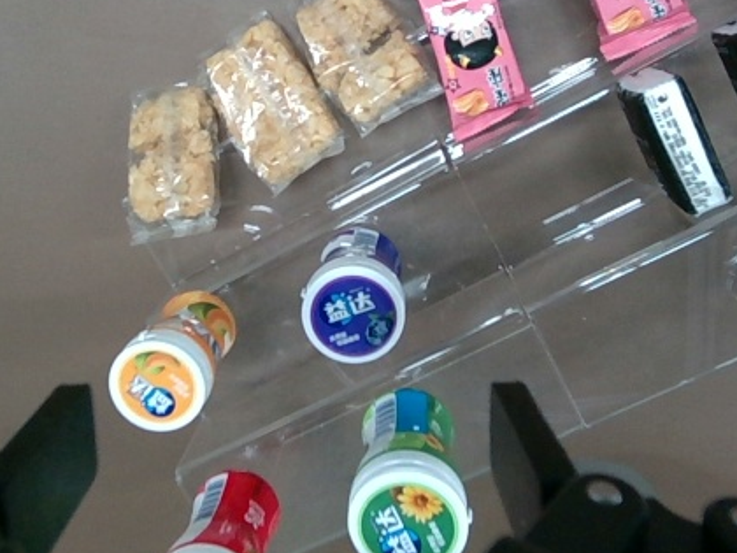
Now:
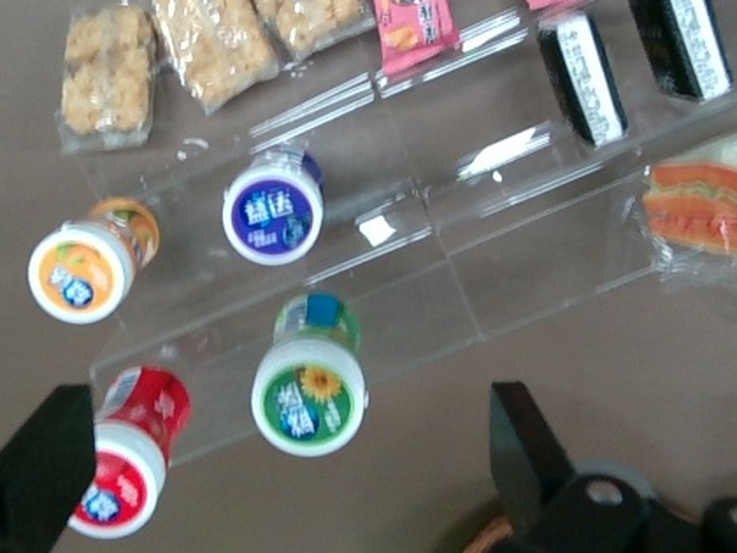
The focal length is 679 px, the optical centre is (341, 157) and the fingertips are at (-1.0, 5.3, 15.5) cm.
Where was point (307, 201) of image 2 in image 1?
[389, 295]
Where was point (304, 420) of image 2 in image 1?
[405, 541]
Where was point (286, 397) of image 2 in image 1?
[385, 518]
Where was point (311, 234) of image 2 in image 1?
[395, 331]
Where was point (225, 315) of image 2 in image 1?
[310, 411]
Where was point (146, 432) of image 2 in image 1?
out of view
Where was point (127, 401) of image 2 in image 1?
[215, 514]
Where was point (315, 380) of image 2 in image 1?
[414, 499]
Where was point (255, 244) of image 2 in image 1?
[337, 343]
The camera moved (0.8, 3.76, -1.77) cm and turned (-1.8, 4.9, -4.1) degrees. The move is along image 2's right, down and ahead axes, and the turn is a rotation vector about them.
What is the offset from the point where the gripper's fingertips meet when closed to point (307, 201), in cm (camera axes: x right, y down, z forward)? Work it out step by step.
Match in image 1: (389, 295)
Lens distortion: small
Without the rotation = (389, 295) rotated by (1.8, -4.9, 4.1) degrees = (322, 274)
Shift in y = 274 - 201 = 73 px
Pixels from centre = 274 - 157 = 117 px
Depth = (focal length · move down - pixels from centre · move ahead) / shift = (679 · 3.76 - 117 · (-1.77)) / 73 = (2553.04 - (-207.09)) / 73 = 2760.13 / 73 = 37.8 cm
Right of the camera = (x - centre x) · depth / focal length = (307 - 341) · 37.8 / 679 = -1.9 cm
Down from the camera = (y - centre y) · depth / focal length = (201 - 157) · 37.8 / 679 = 2.4 cm
From the fingertips = (right, down, depth) - fingertips = (-1.9, 2.4, 37.8) - (-1.0, 5.3, 15.5) = (-0.9, -2.9, 22.3) cm
Between the fingers? no
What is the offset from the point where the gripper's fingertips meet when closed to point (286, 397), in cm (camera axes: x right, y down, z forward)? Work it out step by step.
Match in image 1: (385, 518)
Lens distortion: small
Without the rotation = (385, 518) rotated by (1.8, -4.9, 4.1) degrees = (302, 491)
Shift in y = 491 - 397 = 94 px
Pixels from centre = 491 - 157 = 334 px
Depth = (focal length · move down - pixels from centre · move ahead) / shift = (679 · 3.76 - 334 · (-1.77)) / 94 = (2553.04 - (-591.18)) / 94 = 3144.22 / 94 = 33.4 cm
Right of the camera = (x - centre x) · depth / focal length = (286 - 341) · 33.4 / 679 = -2.7 cm
Down from the camera = (y - centre y) · depth / focal length = (397 - 157) · 33.4 / 679 = 11.8 cm
From the fingertips = (right, down, depth) - fingertips = (-2.7, 11.8, 33.4) - (-1.0, 5.3, 15.5) = (-1.7, 6.5, 17.9) cm
Between the fingers? no
